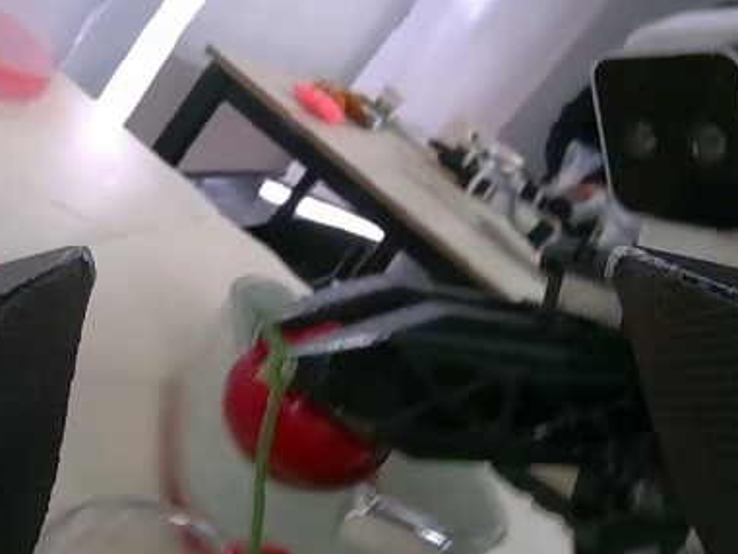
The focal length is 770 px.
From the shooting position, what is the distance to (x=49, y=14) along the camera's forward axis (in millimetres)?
532

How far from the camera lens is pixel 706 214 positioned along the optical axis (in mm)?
171

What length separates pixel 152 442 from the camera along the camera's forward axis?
35.4cm

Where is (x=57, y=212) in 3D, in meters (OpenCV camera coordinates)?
(-0.203, -0.042, 0.477)

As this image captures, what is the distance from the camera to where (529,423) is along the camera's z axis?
0.452ft

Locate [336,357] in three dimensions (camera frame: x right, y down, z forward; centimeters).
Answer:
(-0.5, 1.2, 12.0)

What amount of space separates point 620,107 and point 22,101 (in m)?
0.53

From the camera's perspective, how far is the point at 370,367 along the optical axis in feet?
0.40

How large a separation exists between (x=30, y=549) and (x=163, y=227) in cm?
51.8

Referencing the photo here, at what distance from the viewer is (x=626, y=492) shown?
15.3 cm

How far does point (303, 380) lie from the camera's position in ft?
0.40

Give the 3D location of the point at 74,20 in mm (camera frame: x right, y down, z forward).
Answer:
(-231, -202, 564)

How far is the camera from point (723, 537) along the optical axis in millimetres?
82

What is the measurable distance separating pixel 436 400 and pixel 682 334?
0.150 ft

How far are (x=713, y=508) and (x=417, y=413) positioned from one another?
1.98 inches

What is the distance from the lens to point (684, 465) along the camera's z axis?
9.0 cm

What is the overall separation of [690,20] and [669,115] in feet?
0.08

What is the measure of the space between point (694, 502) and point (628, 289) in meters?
0.03
